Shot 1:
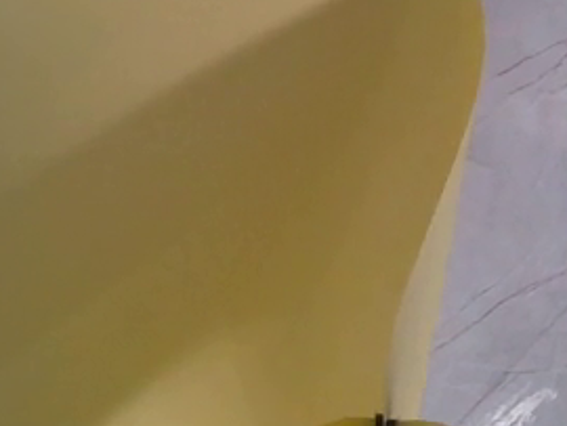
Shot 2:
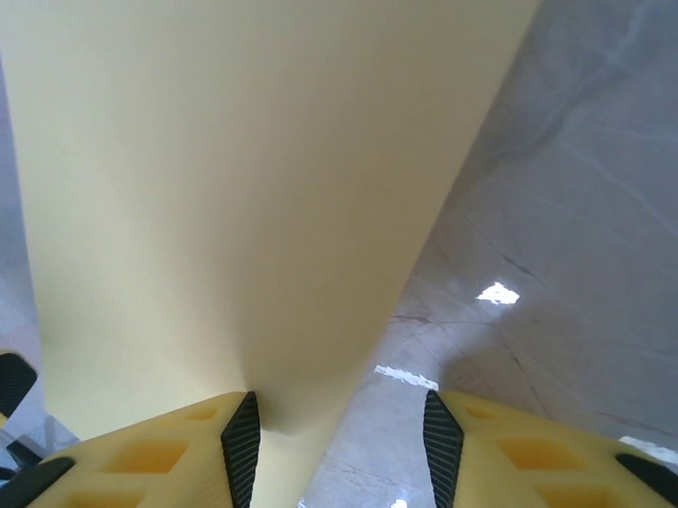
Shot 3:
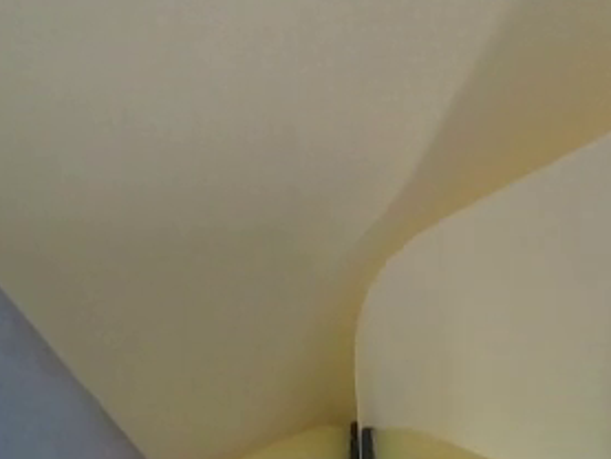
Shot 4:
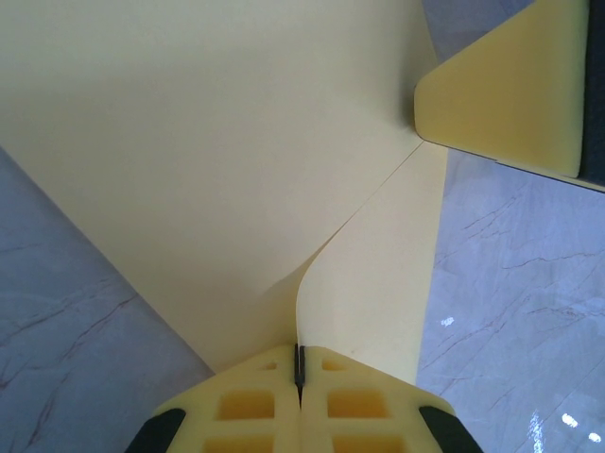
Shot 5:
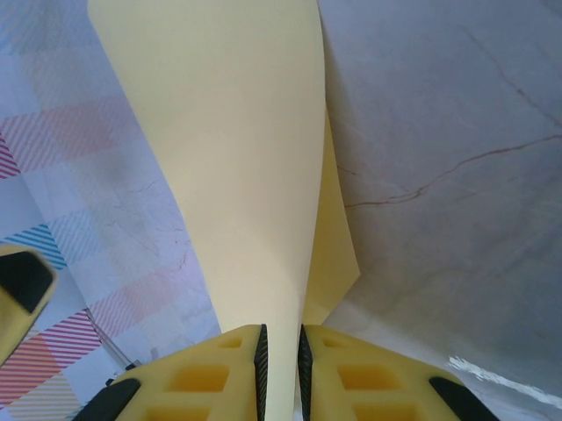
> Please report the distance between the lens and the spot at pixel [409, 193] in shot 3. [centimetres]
9.3 cm
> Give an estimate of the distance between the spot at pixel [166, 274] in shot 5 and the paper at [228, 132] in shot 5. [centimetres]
13.3 cm
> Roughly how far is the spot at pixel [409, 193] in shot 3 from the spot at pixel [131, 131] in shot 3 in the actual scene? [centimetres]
3.2 cm
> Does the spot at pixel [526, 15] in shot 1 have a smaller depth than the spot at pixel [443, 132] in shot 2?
no
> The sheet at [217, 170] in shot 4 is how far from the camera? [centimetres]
7.7 cm
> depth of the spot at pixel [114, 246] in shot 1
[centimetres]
11.3 cm
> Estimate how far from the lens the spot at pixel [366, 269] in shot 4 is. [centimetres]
10.3 cm
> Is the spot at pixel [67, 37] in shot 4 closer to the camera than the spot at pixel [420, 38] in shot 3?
yes
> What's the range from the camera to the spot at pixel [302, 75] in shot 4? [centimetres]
8.4 cm
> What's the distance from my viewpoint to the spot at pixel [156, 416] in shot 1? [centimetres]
12.4 cm
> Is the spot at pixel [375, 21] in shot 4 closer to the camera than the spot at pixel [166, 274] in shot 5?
yes
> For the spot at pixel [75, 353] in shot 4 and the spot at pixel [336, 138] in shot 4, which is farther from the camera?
the spot at pixel [336, 138] in shot 4
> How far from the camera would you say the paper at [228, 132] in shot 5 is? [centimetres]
11.0 cm
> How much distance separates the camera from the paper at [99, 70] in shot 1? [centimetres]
10.6 cm
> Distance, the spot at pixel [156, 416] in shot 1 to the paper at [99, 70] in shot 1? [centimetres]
5.1 cm
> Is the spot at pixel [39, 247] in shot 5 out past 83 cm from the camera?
no
